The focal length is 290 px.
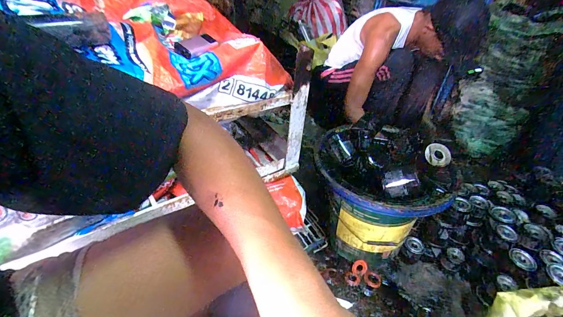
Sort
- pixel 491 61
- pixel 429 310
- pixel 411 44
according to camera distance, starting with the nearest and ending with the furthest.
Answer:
pixel 429 310 → pixel 411 44 → pixel 491 61

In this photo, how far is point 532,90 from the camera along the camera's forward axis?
4.112 feet

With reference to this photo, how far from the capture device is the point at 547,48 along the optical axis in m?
1.131

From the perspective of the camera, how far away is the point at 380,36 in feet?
3.635

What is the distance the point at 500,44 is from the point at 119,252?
156.7 centimetres

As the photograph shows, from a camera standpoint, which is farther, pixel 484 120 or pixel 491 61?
pixel 484 120

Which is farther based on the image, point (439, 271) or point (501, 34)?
point (501, 34)

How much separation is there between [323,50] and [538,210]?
1.176 meters

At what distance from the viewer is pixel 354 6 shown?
2.212m

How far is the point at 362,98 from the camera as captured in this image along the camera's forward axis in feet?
4.597

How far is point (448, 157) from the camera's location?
2.424 feet

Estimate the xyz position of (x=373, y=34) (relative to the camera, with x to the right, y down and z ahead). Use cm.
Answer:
(36.4, -48.8, 111.9)

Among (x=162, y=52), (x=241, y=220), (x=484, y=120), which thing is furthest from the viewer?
(x=484, y=120)

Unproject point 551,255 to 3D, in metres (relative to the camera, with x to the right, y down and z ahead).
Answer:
(0.719, 0.258, 0.748)

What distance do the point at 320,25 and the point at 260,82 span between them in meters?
1.183

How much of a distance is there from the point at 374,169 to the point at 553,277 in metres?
0.490

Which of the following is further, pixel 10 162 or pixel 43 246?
pixel 43 246

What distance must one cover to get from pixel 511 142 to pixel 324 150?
1160 mm

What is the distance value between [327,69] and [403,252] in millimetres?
901

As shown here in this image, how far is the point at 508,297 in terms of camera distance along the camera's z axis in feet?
2.020

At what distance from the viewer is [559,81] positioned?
1.170m

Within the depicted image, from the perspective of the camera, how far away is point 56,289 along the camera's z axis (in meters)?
0.354

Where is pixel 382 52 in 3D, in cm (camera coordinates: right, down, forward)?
(41.3, -42.9, 115.8)
